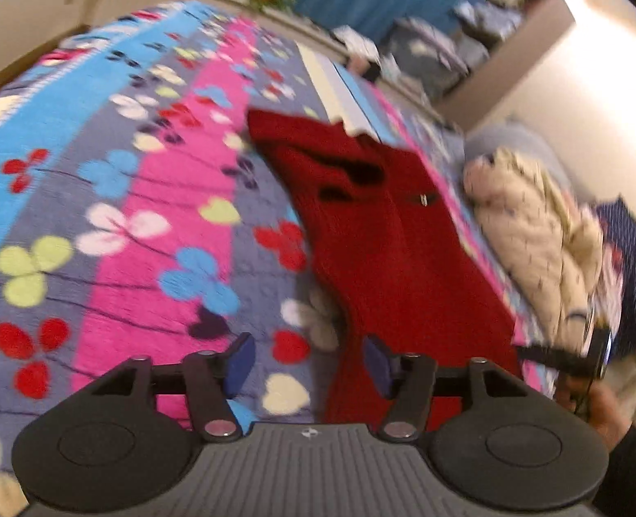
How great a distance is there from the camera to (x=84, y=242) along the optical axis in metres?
0.192

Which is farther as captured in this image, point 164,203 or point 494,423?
point 164,203

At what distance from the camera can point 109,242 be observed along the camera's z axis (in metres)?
0.208

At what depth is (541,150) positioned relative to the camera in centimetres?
93.1

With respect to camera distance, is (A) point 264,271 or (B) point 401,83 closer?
(A) point 264,271

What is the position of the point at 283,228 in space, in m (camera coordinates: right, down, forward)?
(-0.039, -0.034, 0.346)

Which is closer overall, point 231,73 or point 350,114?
point 231,73

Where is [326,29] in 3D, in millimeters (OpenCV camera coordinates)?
(78, -1871, 1965)

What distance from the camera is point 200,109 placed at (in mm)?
404

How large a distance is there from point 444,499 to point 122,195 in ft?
1.007

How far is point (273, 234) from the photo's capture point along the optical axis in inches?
12.97

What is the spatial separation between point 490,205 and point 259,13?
5.448 feet

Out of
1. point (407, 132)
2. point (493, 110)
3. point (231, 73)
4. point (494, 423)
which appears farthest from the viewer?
point (493, 110)

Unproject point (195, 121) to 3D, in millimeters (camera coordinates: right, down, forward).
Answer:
(-174, -197, 380)

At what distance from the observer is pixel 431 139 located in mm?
1427

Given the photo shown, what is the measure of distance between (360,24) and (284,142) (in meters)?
2.395

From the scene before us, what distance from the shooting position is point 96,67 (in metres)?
0.317

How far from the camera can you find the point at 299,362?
251 millimetres

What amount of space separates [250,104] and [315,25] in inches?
77.73

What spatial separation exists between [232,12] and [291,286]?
73.80 inches

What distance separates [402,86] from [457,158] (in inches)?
35.62

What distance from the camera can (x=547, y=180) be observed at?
816 mm

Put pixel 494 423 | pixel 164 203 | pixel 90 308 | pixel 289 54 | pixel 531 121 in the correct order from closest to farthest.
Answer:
pixel 494 423 < pixel 90 308 < pixel 164 203 < pixel 289 54 < pixel 531 121
